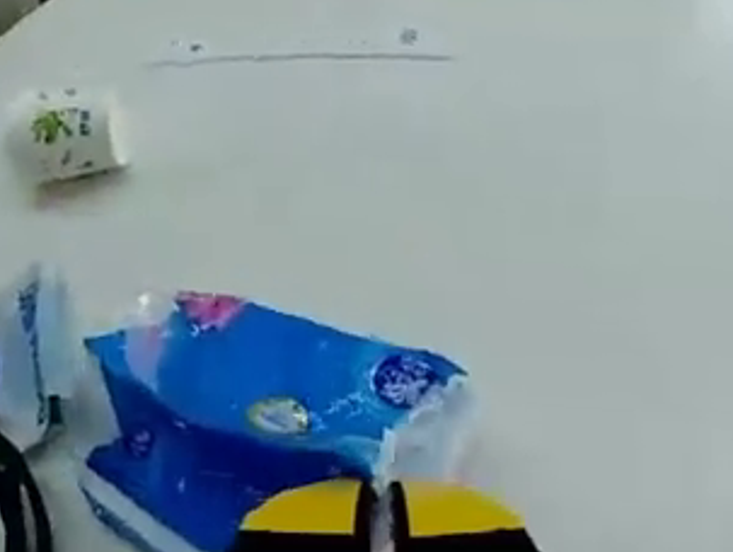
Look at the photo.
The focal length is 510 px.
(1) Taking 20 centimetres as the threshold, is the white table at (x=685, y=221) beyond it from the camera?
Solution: yes
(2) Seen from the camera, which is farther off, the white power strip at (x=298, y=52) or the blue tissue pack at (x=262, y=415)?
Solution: The white power strip lies farther out.
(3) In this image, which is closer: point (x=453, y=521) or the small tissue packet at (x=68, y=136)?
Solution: Point (x=453, y=521), by the look of it.
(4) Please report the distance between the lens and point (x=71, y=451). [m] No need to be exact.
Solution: About 0.19 metres from the camera.
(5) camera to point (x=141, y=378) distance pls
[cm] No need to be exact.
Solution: Around 17 centimetres.
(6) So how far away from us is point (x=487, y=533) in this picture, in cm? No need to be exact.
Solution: Depth: 8 centimetres.
